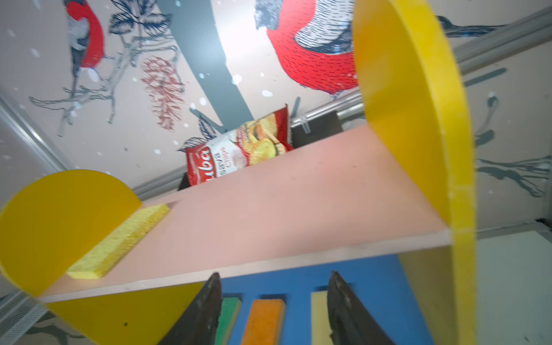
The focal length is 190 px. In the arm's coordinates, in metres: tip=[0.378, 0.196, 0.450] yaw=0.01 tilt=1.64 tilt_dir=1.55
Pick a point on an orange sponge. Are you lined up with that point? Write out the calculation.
Orange sponge: pixel (265, 321)
Spot straight below the gripper: (295, 322)
Error right in the image ≈ -0.129 m
Error up in the image ≈ 0.168 m
Image right, in the arm's axes = (cos(yaw), sin(yaw)) = (cos(0.01), sin(0.01)) = (1.000, 0.010)
Image up, in the arm's axes = (-sin(yaw), cos(yaw)) = (-0.010, 1.000)
Move = error right · image right + error up · image up = -0.129 · (1.000, 0.010) + 0.168 · (-0.010, 1.000) = (-0.131, 0.167) m
New position = tip + move = (0.378, 0.196) + (-0.131, 0.167) = (0.247, 0.363) m
Distance to move = √((-0.131)² + 0.167²) = 0.212 m
Lined up (within 0.02 m)? 0.212 ≥ 0.02, so no
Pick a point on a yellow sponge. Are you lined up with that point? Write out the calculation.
Yellow sponge: pixel (110, 250)
Spot straight below the gripper: (295, 322)
Error right in the image ≈ -0.245 m
Error up in the image ≈ 0.136 m
Image right, in the arm's axes = (cos(yaw), sin(yaw)) = (cos(0.01), sin(0.01)) = (1.000, 0.010)
Image up, in the arm's axes = (-sin(yaw), cos(yaw)) = (-0.010, 1.000)
Move = error right · image right + error up · image up = -0.245 · (1.000, 0.010) + 0.136 · (-0.010, 1.000) = (-0.246, 0.134) m
New position = tip + move = (0.378, 0.196) + (-0.246, 0.134) = (0.132, 0.330) m
Distance to move = √((-0.246)² + 0.134²) = 0.280 m
Lined up (within 0.02 m)? 0.280 ≥ 0.02, so no
